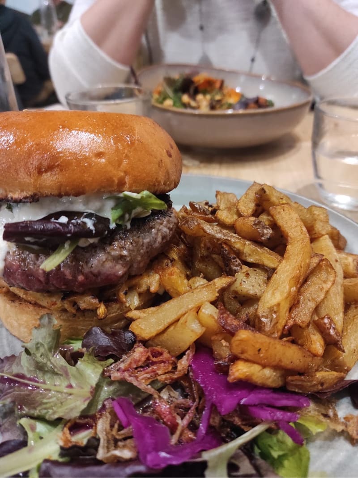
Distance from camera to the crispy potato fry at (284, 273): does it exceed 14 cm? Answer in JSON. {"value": true}
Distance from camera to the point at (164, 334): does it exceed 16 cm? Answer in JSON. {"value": true}
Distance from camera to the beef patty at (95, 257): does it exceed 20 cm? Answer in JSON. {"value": true}
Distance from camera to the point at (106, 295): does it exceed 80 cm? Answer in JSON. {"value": false}
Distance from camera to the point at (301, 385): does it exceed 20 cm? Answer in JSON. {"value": true}
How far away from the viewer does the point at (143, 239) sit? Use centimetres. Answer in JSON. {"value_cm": 34.2}
